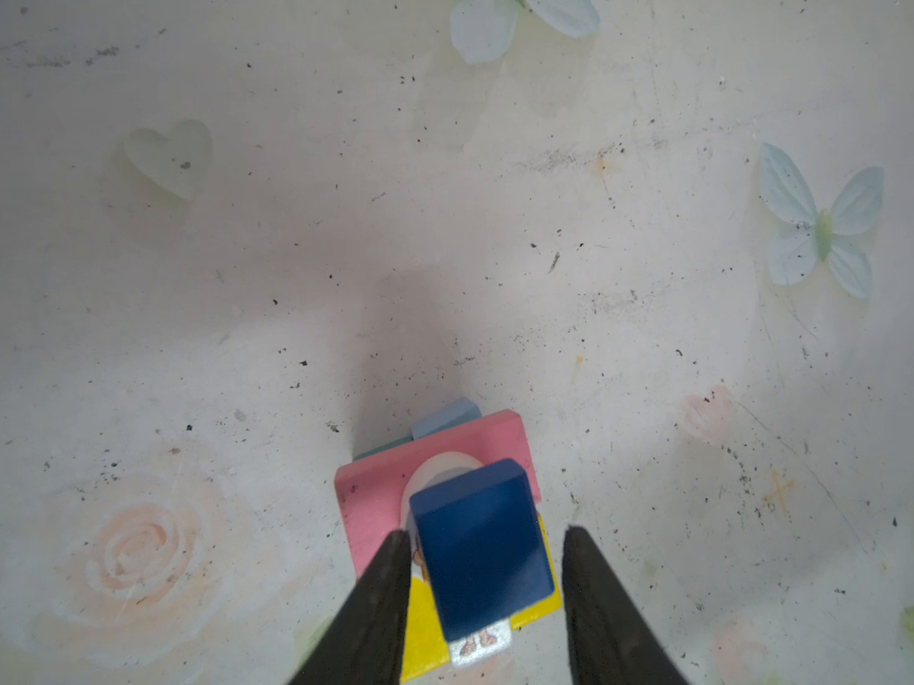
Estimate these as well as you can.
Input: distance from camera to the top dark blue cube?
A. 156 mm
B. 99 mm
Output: B
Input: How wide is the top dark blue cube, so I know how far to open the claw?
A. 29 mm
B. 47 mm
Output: A
